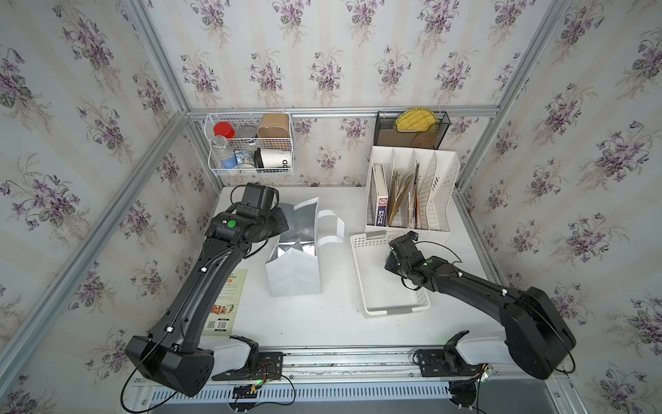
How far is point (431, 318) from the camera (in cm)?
92.5
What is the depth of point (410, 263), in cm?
68.0
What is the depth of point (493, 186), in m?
1.06
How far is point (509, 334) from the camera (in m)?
0.45
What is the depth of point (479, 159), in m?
1.12
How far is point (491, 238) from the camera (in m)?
1.07
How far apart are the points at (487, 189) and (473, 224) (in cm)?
16.8
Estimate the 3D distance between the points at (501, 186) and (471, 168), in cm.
18.8
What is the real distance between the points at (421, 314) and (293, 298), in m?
0.44
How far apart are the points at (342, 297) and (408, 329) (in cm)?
23.7
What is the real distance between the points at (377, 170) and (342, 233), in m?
0.30
